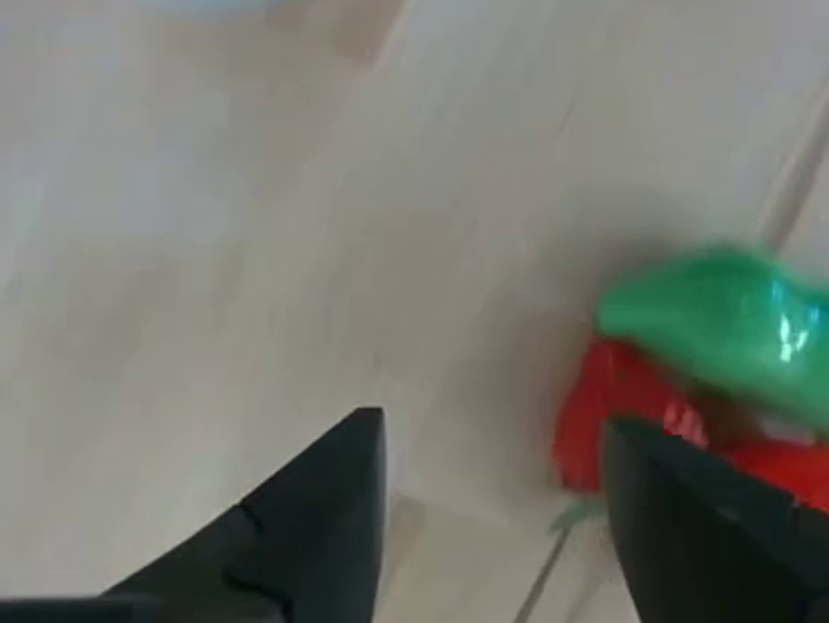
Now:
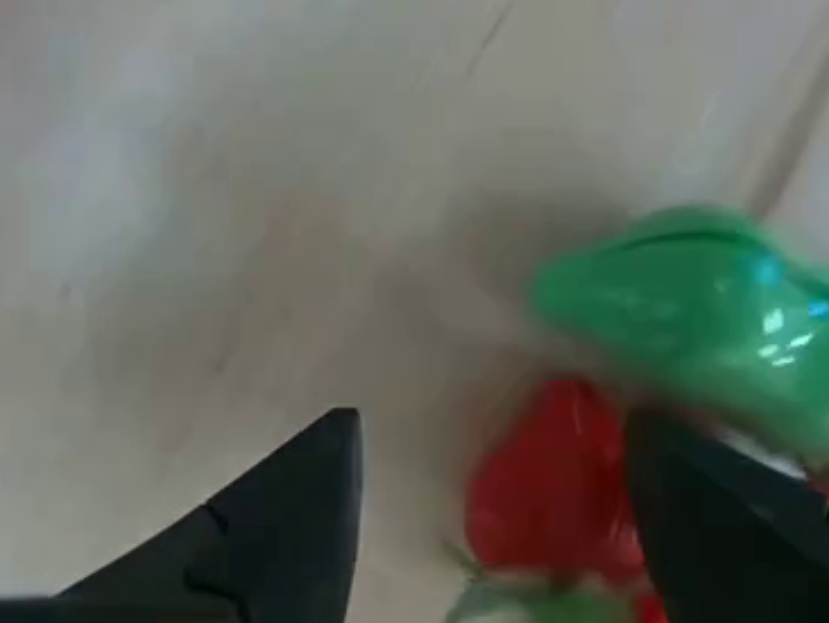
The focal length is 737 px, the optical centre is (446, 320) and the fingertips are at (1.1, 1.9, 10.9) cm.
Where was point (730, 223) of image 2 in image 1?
[745, 260]
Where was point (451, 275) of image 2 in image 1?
[541, 292]
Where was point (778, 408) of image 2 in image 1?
[791, 392]
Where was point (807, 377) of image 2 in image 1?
[812, 369]
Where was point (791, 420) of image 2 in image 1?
[801, 400]
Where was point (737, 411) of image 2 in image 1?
[760, 391]
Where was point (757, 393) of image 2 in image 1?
[775, 380]
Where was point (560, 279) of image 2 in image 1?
[621, 299]
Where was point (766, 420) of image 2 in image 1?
[782, 399]
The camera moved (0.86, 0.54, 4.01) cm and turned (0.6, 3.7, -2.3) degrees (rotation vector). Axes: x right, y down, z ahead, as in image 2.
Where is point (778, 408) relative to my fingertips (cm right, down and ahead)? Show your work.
Same point in image 1: (791, 392)
Lens distortion: small
Corrected for the turn = (791, 392) rotated by (-0.6, -3.7, 2.3) degrees = (732, 410)
Disparity in x = 732 - 778 = -46 px
Pixels from centre = 732 - 446 = 286 px
Depth = (focal length * move right - pixels from centre * move ahead) / disparity = (737 * 0.86 - 286 * 4.01) / (-46) = (633.82 - 1146.86) / (-46) = -513.04 / (-46) = 11.2 cm
Right of the camera = (x - centre x) * depth / focal length = (778 - 446) * 11.2 / 737 = 5.0 cm
Down from the camera = (y - centre y) * depth / focal length = (408 - 320) * 11.2 / 737 = 1.3 cm
Offset = (right, down, depth) - fingertips = (5.0, 1.3, 11.2) - (1.1, 1.9, 10.9) = (3.9, -0.6, 0.3) cm
Would the fingertips close on that exact spot? maybe
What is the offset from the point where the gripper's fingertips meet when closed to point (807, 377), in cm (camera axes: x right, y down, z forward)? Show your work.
Same point in image 1: (812, 369)
Lens distortion: small
Corrected for the turn = (812, 369) rotated by (-0.6, -3.7, 2.3) degrees = (752, 389)
Disparity in x = 752 - 807 = -55 px
Pixels from centre = 752 - 446 = 306 px
Depth = (focal length * move right - pixels from centre * move ahead) / disparity = (737 * 0.86 - 306 * 4.01) / (-55) = (633.82 - 1227.06) / (-55) = -593.24 / (-55) = 10.8 cm
Right of the camera = (x - centre x) * depth / focal length = (807 - 446) * 10.8 / 737 = 5.3 cm
Down from the camera = (y - centre y) * depth / focal length = (377 - 320) * 10.8 / 737 = 0.8 cm
Offset = (right, down, depth) - fingertips = (5.3, 0.8, 10.8) - (1.1, 1.9, 10.9) = (4.2, -1.1, -0.1) cm
Would the fingertips close on that exact spot? maybe
